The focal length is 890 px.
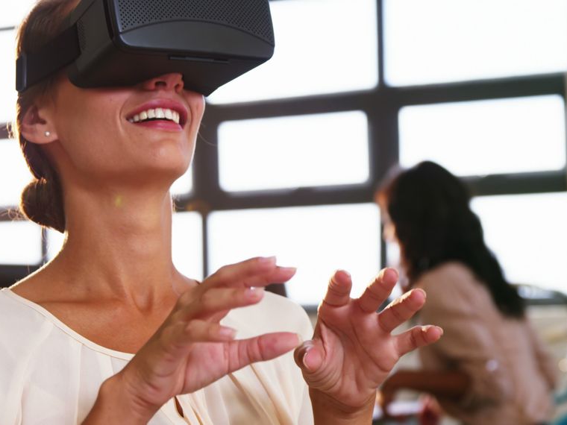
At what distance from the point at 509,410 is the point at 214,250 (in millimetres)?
2219

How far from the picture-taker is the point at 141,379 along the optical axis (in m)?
0.82

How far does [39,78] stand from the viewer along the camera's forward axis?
1130 millimetres

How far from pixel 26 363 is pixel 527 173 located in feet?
11.1

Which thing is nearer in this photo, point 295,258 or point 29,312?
point 29,312

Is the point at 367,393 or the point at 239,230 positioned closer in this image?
the point at 367,393

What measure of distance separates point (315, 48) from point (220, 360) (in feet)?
12.2

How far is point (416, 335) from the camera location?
91 centimetres

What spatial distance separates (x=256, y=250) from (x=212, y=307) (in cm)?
370

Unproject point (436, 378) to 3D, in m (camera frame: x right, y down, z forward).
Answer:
(0.43, 0.47, 2.49)

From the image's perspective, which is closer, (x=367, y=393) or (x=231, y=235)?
(x=367, y=393)

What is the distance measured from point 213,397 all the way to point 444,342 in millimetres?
1577

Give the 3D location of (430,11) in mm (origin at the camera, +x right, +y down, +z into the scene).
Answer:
(710, -968, 4253)

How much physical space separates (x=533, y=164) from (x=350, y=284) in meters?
3.42

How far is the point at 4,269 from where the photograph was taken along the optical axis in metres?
2.09

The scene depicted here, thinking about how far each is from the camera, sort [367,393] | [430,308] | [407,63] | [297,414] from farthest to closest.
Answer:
[407,63], [430,308], [297,414], [367,393]

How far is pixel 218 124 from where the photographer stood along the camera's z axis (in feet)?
14.7

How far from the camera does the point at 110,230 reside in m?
1.14

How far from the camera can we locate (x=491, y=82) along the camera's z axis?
13.5 ft

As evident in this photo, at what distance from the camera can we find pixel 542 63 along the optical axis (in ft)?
13.4

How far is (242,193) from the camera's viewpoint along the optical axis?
4.46 metres

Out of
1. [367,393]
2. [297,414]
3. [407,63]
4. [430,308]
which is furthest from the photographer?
[407,63]

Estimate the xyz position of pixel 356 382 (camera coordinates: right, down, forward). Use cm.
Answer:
(8, 19, 97)
